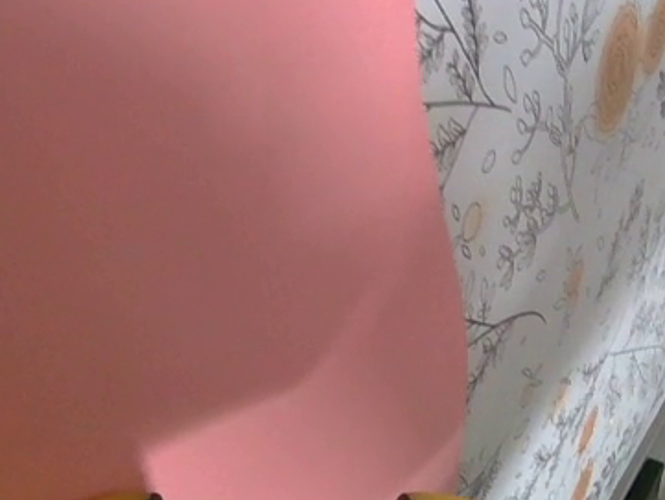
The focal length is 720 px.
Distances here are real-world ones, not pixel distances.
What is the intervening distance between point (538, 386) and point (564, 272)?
0.039 m

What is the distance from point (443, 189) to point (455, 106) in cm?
1.6

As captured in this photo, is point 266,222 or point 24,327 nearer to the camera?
point 24,327

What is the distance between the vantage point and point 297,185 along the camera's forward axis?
0.344 ft

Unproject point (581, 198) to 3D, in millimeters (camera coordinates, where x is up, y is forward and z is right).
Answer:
(16, 227, 76)

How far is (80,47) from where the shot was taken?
2.81 inches

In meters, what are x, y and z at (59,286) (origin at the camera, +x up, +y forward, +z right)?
(-0.004, 0.076, -0.030)

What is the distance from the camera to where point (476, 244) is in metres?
0.168

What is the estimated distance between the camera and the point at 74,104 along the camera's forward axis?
7.2 centimetres

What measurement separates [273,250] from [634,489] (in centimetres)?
43.5

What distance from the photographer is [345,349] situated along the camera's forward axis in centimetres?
12.8

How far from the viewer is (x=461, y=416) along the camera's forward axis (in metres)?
0.186

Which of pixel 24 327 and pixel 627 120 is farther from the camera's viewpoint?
pixel 627 120

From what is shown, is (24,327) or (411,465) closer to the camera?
(24,327)

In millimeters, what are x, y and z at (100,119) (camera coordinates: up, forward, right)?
(14, 75, -25)

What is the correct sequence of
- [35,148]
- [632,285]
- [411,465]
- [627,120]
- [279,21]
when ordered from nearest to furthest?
1. [35,148]
2. [279,21]
3. [411,465]
4. [627,120]
5. [632,285]

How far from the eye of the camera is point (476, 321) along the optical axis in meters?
0.179

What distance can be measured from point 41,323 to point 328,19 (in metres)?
0.058

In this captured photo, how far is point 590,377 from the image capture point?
0.297 metres

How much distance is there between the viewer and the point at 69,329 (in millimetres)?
78

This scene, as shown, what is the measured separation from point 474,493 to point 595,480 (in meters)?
0.180

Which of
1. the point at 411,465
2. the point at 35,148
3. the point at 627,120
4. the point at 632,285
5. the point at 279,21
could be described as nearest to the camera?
the point at 35,148

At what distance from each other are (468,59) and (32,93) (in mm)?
96
